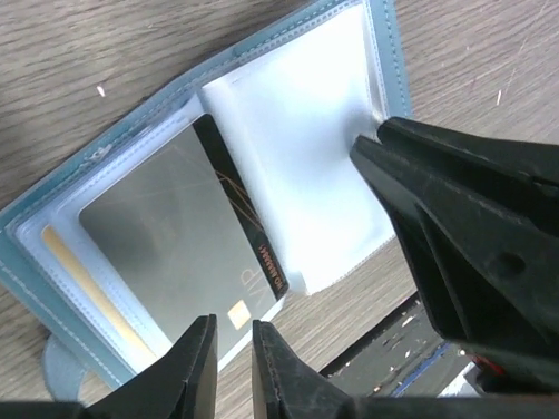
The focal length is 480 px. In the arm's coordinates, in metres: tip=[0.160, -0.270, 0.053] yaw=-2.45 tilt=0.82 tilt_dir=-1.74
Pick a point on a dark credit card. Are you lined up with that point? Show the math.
Dark credit card: at (169, 240)
Spot straight below the gripper: (182, 299)
Gap right in the image: about -0.004 m
Gap up in the image: about 0.022 m
Image right, in the arm's axes = (cos(yaw), sin(yaw)) = (cos(-2.45), sin(-2.45)) = (-0.770, -0.638)
Image up, in the arm's axes = (-sin(yaw), cos(yaw)) = (0.638, -0.770)
Move = gap right * image right + gap up * image up = -0.004 * (-0.770, -0.638) + 0.022 * (0.638, -0.770) = (0.017, -0.014) m
Target = tip + move = (0.160, -0.270) + (0.017, -0.014) = (0.177, -0.284) m
Distance to move = sqrt(0.017^2 + (-0.014)^2) = 0.022 m
Lined up (within 0.02 m)? 0.022 >= 0.02, so no
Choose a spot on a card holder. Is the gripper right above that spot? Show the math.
Card holder: at (8, 250)
Spot straight below the gripper: (182, 299)
Gap right in the image: about -0.051 m
Gap up in the image: about 0.026 m
Image right, in the arm's axes = (cos(yaw), sin(yaw)) = (cos(-2.45), sin(-2.45)) = (-0.770, -0.638)
Image up, in the arm's axes = (-sin(yaw), cos(yaw)) = (0.638, -0.770)
Move = gap right * image right + gap up * image up = -0.051 * (-0.770, -0.638) + 0.026 * (0.638, -0.770) = (0.056, 0.013) m
Target = tip + move = (0.160, -0.270) + (0.056, 0.013) = (0.216, -0.257) m
Distance to move = sqrt(0.056^2 + 0.013^2) = 0.057 m
Lined up (within 0.02 m)? 0.057 >= 0.02, so no
